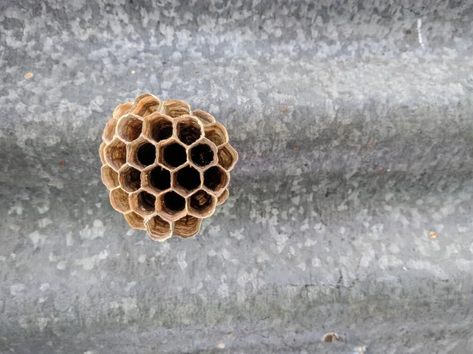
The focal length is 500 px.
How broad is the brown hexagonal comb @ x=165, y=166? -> ~0.031 m
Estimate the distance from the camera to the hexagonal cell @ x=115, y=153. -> ~0.107 m
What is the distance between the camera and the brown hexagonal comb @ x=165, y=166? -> ~0.103 m
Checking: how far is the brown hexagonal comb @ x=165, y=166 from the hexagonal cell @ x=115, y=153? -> ~0.012 m
